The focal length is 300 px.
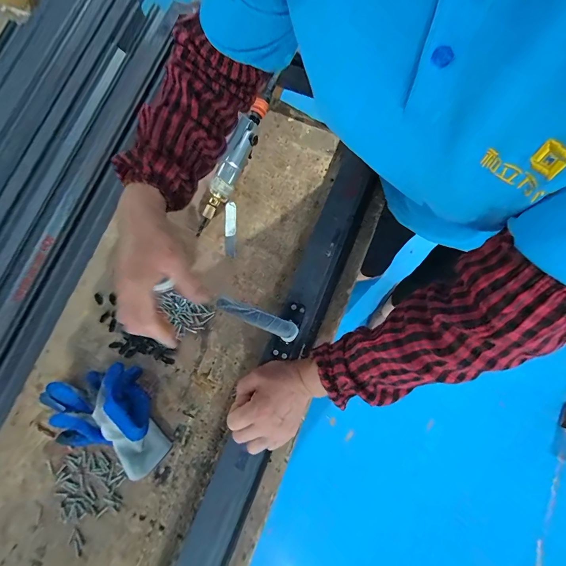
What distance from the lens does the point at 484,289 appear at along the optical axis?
0.232 metres

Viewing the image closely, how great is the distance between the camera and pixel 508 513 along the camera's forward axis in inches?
47.45

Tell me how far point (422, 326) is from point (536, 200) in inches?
5.19

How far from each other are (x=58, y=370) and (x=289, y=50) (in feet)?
1.946

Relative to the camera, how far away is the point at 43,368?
20.53 inches

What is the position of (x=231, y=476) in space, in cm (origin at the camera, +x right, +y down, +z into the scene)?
(-7.2, 27.3, 43.0)

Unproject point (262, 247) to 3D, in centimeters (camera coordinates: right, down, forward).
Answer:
(-3.6, -6.5, 55.1)

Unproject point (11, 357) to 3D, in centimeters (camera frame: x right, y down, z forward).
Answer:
(-45.0, 12.4, 50.5)

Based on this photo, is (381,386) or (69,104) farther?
(69,104)

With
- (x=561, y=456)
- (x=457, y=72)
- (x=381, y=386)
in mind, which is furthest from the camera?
(x=561, y=456)

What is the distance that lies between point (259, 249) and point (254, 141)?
0.631ft

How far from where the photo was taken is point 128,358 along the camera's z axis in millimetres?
523

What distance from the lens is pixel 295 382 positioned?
1.307 feet

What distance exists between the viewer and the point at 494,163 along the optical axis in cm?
21.1

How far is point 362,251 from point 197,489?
47.6 cm

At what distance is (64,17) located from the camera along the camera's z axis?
560mm

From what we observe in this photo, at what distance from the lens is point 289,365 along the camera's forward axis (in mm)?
423

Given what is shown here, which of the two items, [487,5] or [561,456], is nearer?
[487,5]

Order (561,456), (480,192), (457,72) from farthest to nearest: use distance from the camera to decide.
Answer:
(561,456), (480,192), (457,72)

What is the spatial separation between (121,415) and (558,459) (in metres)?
1.633

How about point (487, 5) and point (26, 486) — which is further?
point (26, 486)

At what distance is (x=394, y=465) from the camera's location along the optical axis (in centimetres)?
144.0

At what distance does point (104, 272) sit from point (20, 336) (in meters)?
0.160
